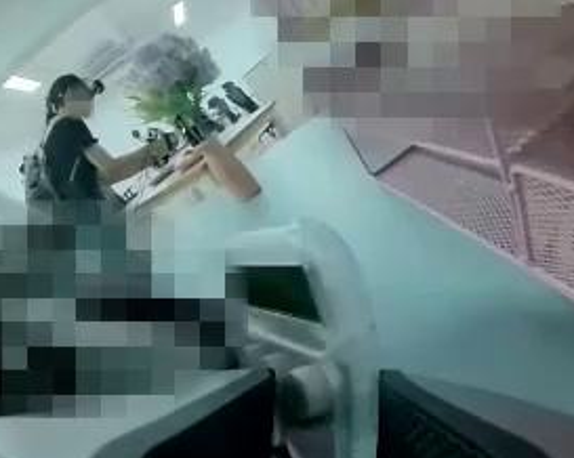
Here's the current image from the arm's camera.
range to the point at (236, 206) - 23.4 inches
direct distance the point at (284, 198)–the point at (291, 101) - 60.7 inches
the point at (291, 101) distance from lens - 72.9 inches
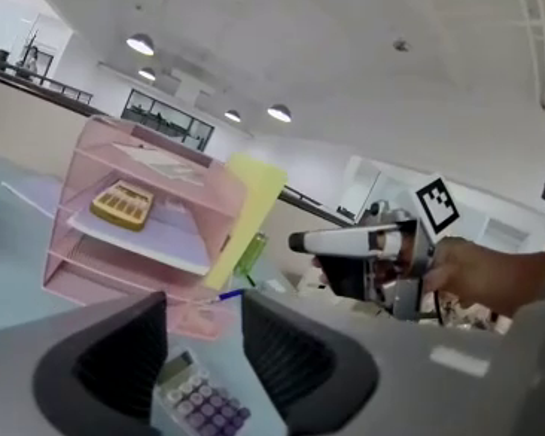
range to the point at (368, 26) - 98.0 inches
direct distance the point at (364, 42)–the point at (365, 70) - 27.4 inches
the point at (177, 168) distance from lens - 16.0 inches
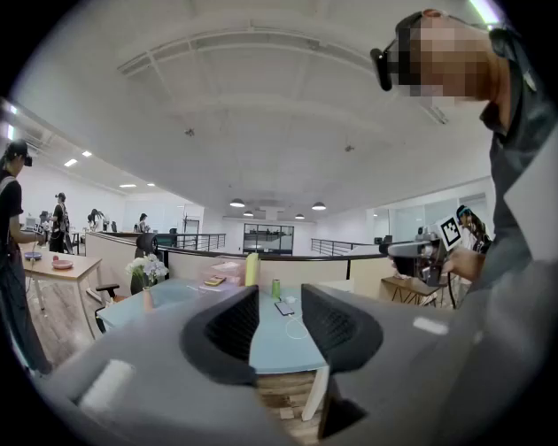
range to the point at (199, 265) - 43.2 inches
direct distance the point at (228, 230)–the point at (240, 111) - 260.3 inches
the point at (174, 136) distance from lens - 95.2 inches
